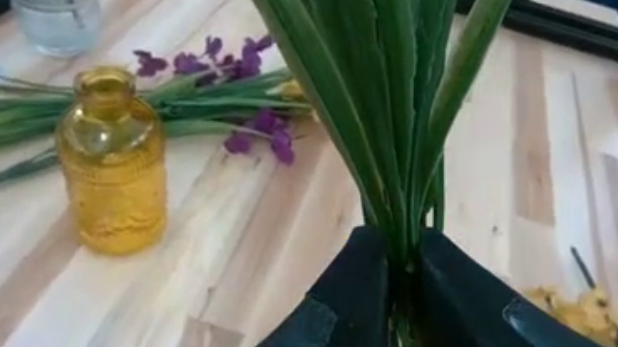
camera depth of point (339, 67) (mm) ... 94
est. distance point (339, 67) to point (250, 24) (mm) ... 551
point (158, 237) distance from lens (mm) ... 393
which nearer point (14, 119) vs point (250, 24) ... point (14, 119)
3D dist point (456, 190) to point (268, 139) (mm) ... 172
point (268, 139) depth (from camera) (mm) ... 475
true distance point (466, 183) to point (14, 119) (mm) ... 375
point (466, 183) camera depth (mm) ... 485
